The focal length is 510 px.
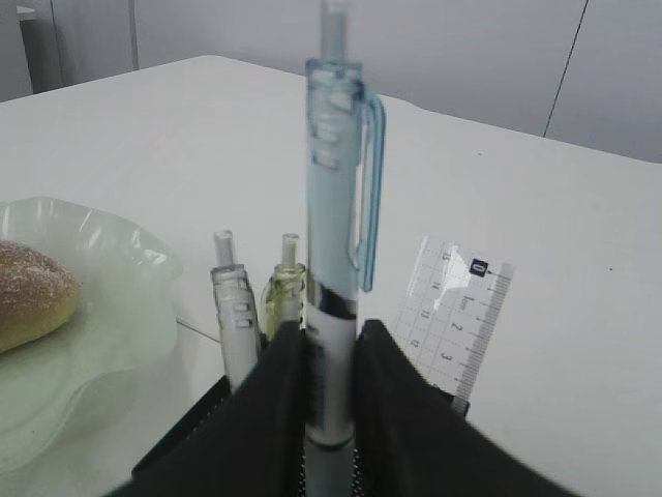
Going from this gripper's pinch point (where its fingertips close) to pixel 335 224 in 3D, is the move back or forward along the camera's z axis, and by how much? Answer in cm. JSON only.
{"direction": "back", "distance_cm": 2.2}

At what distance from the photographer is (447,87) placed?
0.846 meters

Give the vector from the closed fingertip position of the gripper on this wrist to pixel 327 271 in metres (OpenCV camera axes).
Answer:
(0.000, -0.017, -0.018)

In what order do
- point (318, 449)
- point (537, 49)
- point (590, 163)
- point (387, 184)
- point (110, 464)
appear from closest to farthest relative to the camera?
point (318, 449)
point (110, 464)
point (387, 184)
point (590, 163)
point (537, 49)

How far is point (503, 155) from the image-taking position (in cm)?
65.3

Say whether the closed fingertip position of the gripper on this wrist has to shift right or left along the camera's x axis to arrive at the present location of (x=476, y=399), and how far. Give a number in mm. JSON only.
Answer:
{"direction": "right", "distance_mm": 86}

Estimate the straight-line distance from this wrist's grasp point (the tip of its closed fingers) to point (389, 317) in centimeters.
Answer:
24.7

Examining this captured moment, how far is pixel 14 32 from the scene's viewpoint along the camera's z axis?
1114 millimetres

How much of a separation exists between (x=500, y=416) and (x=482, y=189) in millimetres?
313

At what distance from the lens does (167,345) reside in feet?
0.878

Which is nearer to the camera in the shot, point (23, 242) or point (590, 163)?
point (23, 242)

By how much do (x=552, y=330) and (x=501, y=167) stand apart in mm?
300

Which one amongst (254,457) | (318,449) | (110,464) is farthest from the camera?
(110,464)

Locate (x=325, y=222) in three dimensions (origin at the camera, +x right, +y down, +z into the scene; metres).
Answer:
(-0.001, -0.001, 0.100)

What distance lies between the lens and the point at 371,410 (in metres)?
0.093

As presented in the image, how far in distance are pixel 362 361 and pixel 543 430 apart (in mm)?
235

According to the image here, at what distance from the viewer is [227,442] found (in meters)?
0.072

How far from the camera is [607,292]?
41.4 cm

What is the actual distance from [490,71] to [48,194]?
65.0 cm

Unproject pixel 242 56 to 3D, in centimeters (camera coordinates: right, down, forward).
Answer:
(-17.3, -33.1, 97.8)

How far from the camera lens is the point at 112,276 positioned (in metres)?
0.333

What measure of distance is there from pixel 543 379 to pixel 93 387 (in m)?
0.260

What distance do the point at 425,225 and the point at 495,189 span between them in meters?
0.128

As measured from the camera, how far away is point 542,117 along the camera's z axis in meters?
0.803

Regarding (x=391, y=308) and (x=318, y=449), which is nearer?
(x=318, y=449)

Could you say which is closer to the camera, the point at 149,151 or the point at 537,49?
the point at 149,151

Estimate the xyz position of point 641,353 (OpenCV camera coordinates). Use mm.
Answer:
(213, 86, 354)
